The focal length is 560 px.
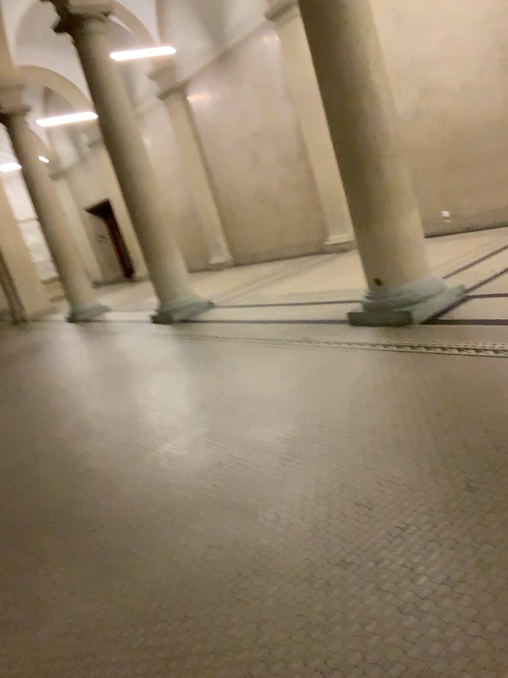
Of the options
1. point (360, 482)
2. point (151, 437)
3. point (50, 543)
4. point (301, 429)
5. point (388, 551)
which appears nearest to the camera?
point (388, 551)

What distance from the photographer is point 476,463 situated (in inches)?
90.0

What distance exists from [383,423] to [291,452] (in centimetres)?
49

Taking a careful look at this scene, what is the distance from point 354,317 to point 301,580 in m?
3.14

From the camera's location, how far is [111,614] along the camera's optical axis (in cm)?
200

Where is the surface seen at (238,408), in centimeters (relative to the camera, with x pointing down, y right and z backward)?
(49, -9, -366)

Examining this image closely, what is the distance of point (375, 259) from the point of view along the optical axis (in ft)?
15.4

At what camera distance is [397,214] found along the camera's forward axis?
182 inches

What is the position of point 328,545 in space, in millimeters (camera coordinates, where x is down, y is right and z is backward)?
(772, 273, -2037)

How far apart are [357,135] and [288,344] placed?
176 centimetres

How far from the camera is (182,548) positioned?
89.3 inches

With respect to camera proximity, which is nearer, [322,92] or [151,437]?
[151,437]

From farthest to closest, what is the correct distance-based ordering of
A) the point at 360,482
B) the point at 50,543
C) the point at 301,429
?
the point at 301,429 > the point at 50,543 > the point at 360,482

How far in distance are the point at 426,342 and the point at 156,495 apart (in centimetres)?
215

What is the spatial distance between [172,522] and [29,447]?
189 centimetres

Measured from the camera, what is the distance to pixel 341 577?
1.86 meters

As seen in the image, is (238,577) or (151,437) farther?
(151,437)

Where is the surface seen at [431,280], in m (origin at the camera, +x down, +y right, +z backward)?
(-0.44, 1.54, -4.87)

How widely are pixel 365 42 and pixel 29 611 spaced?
430 cm

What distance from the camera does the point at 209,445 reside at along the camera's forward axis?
3217 millimetres

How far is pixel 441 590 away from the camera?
5.51ft

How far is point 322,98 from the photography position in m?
4.40

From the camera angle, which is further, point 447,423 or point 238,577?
point 447,423
